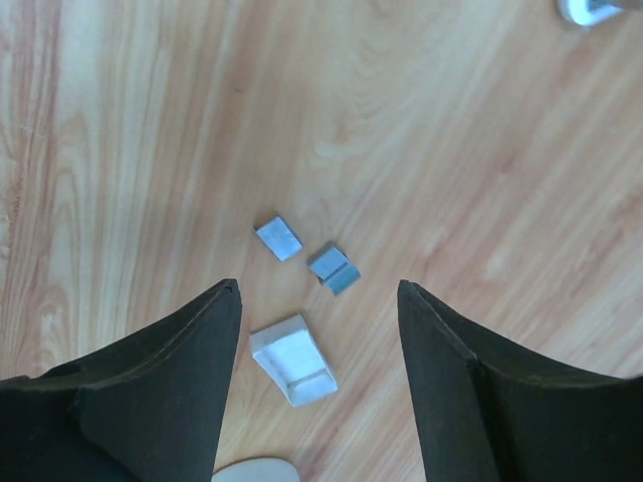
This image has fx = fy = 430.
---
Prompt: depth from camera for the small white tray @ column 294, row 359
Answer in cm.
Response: 22.9 cm

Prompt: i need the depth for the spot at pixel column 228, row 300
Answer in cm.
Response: 12.8 cm

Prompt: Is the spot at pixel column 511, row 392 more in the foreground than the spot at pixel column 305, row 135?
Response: Yes

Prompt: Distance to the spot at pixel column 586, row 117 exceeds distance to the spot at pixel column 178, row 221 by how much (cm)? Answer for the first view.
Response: 2.9 cm

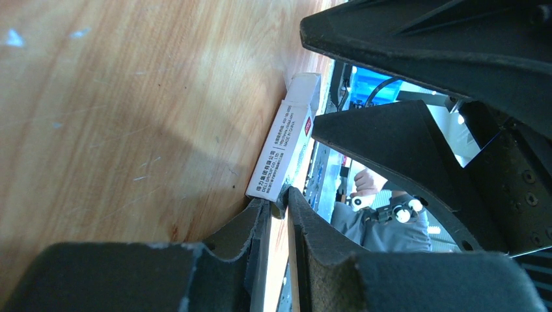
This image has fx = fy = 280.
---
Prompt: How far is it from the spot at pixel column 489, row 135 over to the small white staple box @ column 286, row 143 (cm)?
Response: 10.4 cm

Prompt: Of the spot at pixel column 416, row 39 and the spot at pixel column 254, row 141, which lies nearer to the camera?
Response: The spot at pixel column 416, row 39

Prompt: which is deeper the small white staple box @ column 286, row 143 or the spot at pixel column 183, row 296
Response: The small white staple box @ column 286, row 143

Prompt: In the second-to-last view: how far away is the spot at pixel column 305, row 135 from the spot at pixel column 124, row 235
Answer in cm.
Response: 8.5 cm

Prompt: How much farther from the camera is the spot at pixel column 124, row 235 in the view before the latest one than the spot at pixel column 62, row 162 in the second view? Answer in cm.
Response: 13.1 cm

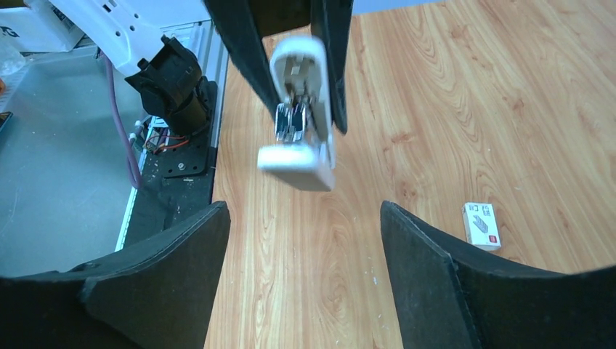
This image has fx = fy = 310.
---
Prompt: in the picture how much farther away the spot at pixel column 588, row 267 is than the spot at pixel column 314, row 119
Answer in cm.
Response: 15.6 cm

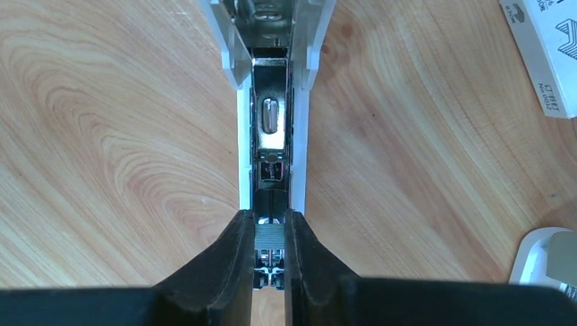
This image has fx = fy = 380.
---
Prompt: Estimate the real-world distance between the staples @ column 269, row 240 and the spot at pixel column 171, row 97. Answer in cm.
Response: 7.6 cm

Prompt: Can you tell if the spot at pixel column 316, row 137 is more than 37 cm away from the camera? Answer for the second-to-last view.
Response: No

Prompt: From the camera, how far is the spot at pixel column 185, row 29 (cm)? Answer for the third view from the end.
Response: 6.7 cm

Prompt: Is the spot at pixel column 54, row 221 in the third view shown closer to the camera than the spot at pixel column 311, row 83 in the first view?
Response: No

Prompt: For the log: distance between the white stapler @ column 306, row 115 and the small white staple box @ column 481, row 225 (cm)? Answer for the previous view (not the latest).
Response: 30.3 cm

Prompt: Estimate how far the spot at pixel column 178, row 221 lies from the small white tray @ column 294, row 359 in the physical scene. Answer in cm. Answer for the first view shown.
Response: 9.8 cm

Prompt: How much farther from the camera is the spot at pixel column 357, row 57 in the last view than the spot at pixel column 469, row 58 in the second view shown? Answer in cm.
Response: 7.7 cm

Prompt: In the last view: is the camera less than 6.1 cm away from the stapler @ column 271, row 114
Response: No

